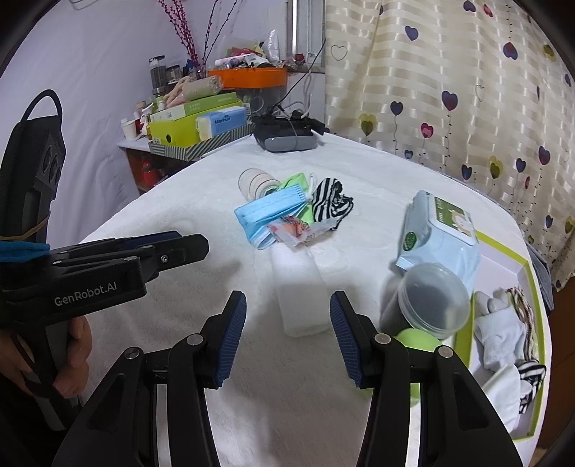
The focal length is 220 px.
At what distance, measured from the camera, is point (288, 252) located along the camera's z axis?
0.222 m

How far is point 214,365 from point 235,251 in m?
0.191

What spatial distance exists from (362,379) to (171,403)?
63 mm

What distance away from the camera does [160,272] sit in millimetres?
226

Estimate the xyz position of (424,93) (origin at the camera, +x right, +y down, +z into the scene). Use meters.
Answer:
(0.417, -0.442, 0.455)

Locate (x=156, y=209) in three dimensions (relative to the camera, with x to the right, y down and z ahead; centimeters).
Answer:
(-21.0, -5.0, 31.4)

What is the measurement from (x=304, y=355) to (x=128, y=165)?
1.176 metres

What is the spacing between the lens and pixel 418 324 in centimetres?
12.9

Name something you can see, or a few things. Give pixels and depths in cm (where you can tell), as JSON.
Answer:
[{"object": "green-rimmed box", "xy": [528, 287]}, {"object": "white table cover", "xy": [180, 201], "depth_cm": 32.8}, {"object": "clear packet", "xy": [302, 230]}, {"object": "clear lidded tub", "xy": [431, 305]}, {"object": "striped sock", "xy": [331, 201], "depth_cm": 27.3}, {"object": "green ball", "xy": [417, 341], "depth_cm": 11.5}]

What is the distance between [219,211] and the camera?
0.309 metres

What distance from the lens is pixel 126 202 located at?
3.112 feet

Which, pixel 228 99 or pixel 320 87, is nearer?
pixel 228 99

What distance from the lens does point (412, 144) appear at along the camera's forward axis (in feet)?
1.869

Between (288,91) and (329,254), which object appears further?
(288,91)

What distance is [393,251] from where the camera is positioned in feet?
0.837

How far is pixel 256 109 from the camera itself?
0.709m

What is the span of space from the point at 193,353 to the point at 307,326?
0.122 meters

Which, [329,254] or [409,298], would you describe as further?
[329,254]
